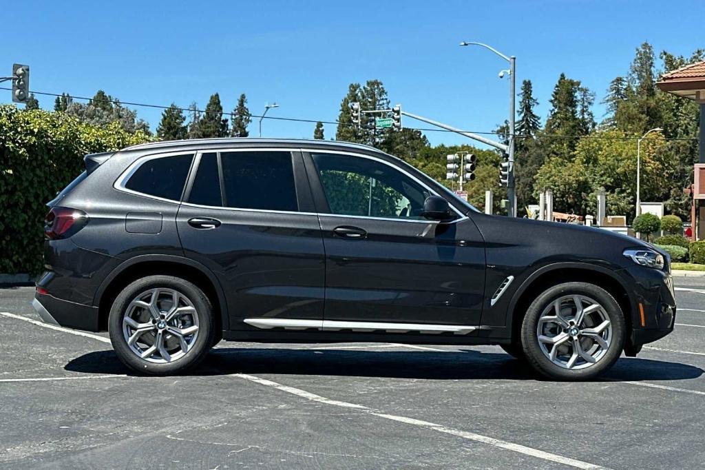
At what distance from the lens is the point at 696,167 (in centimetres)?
3794

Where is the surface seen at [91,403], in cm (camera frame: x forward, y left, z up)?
(600, 172, -111)

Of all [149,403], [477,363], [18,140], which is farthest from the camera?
[18,140]

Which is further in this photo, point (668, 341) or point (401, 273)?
point (668, 341)

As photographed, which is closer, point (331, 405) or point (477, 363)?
point (331, 405)

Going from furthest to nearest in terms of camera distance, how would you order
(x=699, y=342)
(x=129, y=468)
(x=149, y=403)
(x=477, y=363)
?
(x=699, y=342)
(x=477, y=363)
(x=149, y=403)
(x=129, y=468)

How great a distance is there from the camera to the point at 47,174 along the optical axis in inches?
667

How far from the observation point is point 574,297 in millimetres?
6992

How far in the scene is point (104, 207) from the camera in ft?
23.1

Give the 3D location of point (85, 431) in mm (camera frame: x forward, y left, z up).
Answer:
(5258, 1540, -1131)

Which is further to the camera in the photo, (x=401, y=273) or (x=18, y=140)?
(x=18, y=140)

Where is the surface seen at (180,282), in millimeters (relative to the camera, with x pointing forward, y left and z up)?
(6918, 1310, -358)

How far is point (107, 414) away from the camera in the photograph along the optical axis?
5.69 meters

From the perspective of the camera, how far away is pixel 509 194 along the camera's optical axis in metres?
33.7

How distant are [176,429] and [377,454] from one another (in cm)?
126

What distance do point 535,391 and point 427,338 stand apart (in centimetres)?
88

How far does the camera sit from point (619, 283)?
7016mm

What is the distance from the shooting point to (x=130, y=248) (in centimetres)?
691

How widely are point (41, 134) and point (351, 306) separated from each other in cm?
1169

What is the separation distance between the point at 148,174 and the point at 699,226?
35.9m

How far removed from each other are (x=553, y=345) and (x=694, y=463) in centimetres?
228

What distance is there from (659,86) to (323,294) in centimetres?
3369

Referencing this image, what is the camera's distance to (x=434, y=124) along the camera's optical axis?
35281 millimetres
